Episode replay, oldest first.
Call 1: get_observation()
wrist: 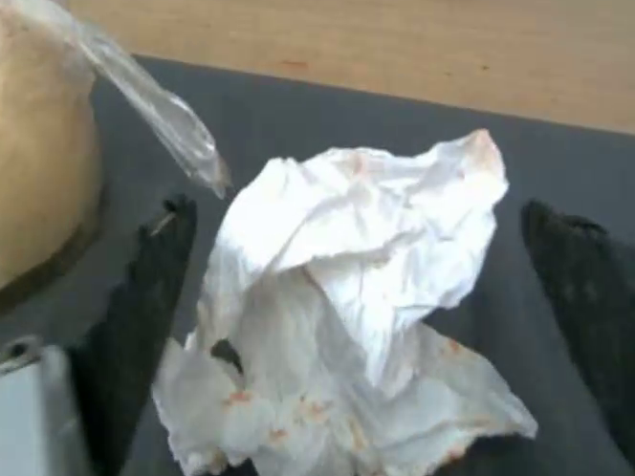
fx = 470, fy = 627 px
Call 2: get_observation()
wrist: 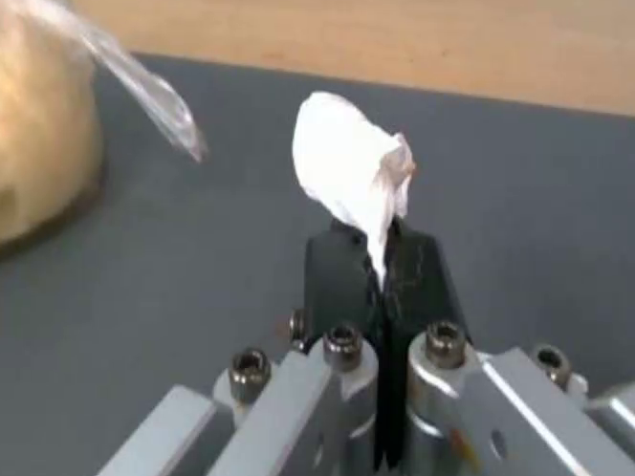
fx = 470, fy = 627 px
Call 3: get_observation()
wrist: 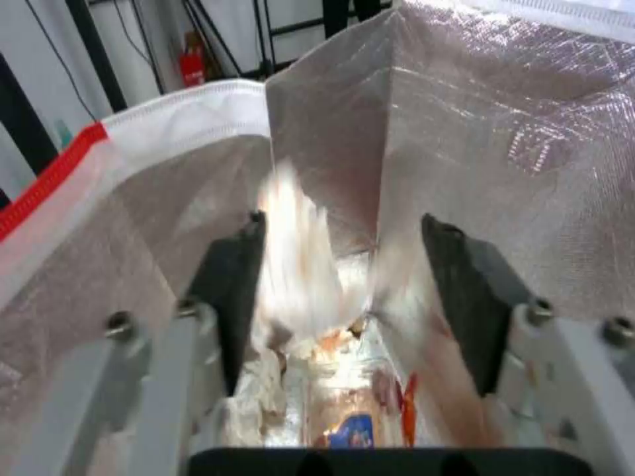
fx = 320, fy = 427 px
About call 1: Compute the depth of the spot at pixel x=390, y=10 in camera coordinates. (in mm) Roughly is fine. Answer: Around 331 millimeters.
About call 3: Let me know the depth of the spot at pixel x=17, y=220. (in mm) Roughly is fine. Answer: Approximately 139 millimeters.
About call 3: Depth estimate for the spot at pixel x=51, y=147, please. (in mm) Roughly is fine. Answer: Estimated at 674 millimeters.
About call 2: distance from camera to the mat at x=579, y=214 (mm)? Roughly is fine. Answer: Its depth is about 207 millimeters.
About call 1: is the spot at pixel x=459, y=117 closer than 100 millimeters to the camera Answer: no
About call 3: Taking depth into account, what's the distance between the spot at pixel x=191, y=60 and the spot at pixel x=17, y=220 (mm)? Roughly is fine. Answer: Somewhere around 2563 millimeters.
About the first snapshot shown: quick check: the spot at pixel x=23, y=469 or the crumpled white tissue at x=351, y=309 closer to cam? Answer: Looks like the spot at pixel x=23, y=469.
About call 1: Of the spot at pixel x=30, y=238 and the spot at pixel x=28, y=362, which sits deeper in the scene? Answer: The spot at pixel x=30, y=238 is deeper.
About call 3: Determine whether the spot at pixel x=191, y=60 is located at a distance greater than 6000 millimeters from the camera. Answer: no
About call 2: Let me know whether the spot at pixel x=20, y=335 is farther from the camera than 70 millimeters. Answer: yes
